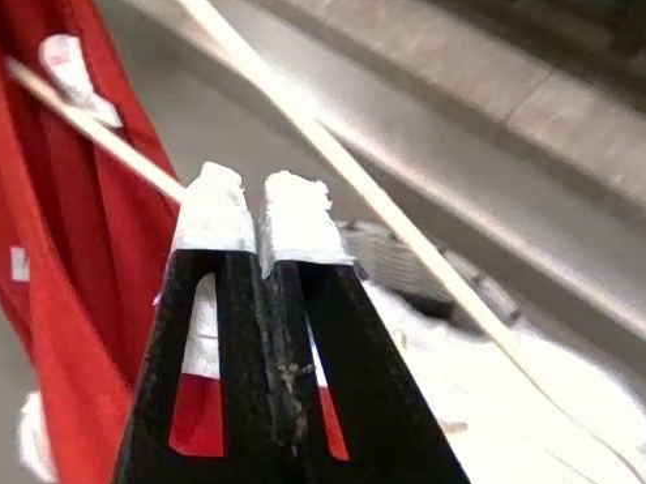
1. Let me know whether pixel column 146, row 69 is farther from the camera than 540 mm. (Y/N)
Y.
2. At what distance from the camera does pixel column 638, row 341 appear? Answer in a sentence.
In camera coordinates, pixel column 638, row 341 has a depth of 1004 mm.
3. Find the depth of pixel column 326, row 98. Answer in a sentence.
Along the camera's viewing axis, pixel column 326, row 98 is 1114 mm out.
